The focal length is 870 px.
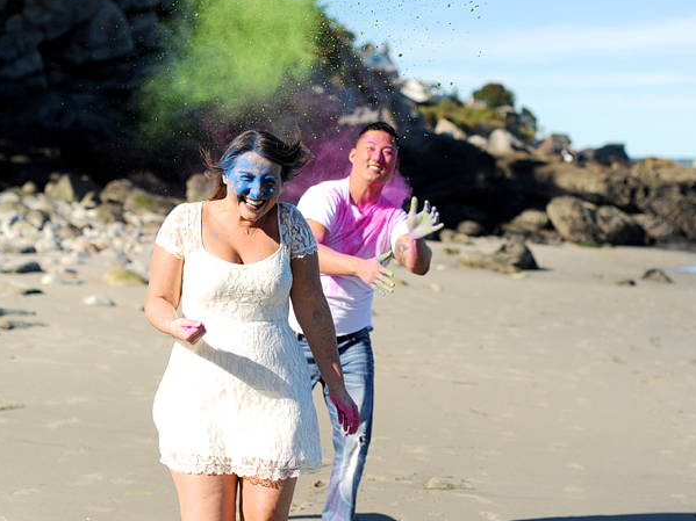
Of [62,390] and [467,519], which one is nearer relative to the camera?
[467,519]

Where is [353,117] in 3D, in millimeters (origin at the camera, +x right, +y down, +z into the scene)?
(37, -897, 5447)

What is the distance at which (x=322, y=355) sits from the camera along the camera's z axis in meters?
3.39

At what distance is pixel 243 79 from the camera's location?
4.70 meters

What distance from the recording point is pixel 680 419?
7.09 m

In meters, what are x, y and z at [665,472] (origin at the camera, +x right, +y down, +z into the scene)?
(2.15, 1.44, 5.84)

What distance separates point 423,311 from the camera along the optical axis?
36.8 feet

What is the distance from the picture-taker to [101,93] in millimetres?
29665

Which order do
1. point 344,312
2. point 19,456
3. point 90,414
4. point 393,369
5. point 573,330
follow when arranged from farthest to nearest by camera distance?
point 573,330 > point 393,369 > point 90,414 > point 19,456 > point 344,312

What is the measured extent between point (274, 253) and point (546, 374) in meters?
5.77

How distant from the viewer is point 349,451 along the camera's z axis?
4.21m

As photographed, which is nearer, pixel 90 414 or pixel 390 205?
pixel 390 205

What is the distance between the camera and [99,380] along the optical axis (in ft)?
22.4

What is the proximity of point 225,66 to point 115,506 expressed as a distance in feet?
7.76

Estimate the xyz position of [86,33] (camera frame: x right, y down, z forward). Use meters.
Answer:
(-8.66, -7.56, 29.13)

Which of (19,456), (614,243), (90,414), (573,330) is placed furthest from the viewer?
(614,243)

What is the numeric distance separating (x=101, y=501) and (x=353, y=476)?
1333 millimetres

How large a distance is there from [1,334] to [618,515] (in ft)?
17.6

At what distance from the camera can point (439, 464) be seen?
5774 mm

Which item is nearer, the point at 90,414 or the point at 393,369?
the point at 90,414

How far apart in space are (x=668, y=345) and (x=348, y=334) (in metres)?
7.13

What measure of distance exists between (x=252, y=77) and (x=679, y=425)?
4524 mm

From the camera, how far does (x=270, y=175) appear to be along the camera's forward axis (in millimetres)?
3140
